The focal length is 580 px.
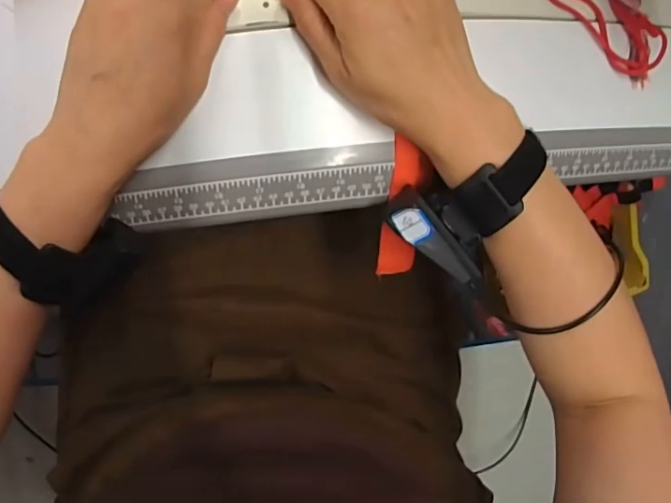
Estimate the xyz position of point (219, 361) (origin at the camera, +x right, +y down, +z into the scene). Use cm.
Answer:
(-10.1, 9.8, 50.1)

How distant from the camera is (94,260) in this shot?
0.313 metres

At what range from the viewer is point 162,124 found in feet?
0.995

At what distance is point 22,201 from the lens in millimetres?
275

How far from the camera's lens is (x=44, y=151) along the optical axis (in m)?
0.278

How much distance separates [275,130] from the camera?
34.9 centimetres

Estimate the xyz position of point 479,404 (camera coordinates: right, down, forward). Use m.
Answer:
(0.186, 0.192, 0.705)

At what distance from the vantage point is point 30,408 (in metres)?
0.600

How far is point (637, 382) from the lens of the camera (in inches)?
12.78

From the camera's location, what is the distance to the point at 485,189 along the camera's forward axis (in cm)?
32.4

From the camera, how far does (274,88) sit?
34.4 centimetres

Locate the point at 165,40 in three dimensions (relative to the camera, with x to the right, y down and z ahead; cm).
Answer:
(-8.6, -11.2, 28.0)
